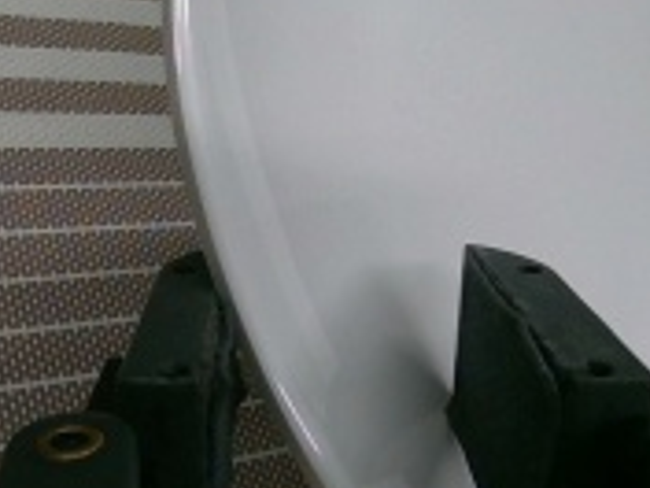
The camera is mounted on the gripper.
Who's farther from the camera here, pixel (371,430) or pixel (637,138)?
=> pixel (637,138)
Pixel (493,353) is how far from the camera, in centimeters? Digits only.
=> 8.8
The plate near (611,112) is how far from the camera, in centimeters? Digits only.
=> 15.7
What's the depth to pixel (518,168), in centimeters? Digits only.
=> 13.3
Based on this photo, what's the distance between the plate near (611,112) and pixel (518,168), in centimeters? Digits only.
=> 3.5
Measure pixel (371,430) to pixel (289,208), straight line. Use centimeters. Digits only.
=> 2.8
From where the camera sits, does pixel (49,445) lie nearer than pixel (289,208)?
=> yep
